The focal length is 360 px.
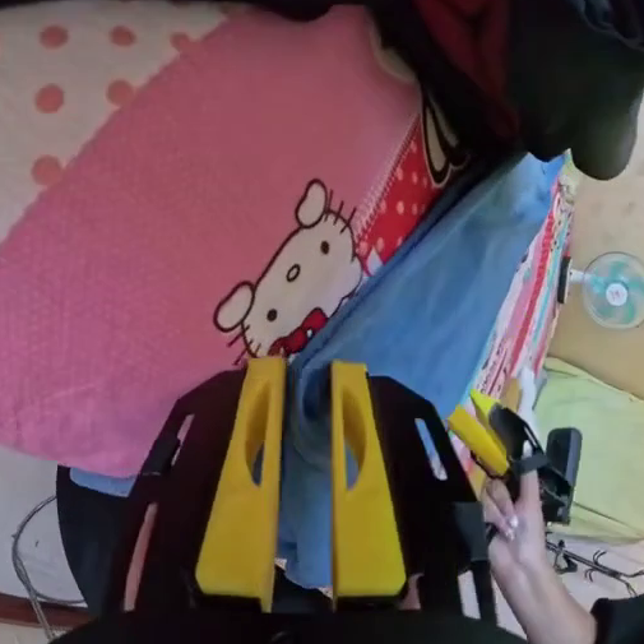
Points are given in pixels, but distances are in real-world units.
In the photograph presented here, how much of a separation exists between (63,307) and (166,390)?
0.208ft

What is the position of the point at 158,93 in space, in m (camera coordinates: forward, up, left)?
(0.116, 0.090, 0.061)

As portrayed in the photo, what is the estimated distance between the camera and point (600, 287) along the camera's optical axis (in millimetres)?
1454

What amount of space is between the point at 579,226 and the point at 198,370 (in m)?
2.02

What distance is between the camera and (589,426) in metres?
2.07

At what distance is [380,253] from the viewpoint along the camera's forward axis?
0.26 meters

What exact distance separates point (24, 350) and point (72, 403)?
0.03 m

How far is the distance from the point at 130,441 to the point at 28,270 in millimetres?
95

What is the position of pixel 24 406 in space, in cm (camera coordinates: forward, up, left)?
(11.2, -3.0, 12.1)

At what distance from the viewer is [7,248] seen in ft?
0.30

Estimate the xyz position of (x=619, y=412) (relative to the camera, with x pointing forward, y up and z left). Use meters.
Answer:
(2.021, -0.570, -2.166)

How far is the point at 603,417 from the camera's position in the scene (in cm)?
205.6

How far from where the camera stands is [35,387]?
113 mm

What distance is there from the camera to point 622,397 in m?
2.05

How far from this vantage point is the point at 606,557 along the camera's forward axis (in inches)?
68.50

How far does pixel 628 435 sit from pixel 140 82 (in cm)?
302.1

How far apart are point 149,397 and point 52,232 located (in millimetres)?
85

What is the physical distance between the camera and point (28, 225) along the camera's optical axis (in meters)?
0.10
